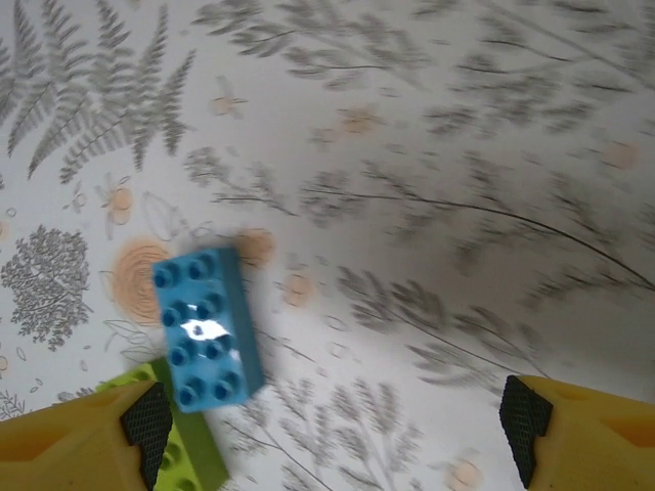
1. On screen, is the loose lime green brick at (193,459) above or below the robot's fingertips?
below
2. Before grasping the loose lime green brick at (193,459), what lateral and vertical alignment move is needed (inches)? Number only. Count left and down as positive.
[2.3, 3.2]
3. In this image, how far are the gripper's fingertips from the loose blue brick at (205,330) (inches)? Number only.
3.4
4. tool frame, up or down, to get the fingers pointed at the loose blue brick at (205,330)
down
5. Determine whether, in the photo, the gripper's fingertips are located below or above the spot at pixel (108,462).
above
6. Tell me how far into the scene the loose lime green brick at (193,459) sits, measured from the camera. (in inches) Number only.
6.6
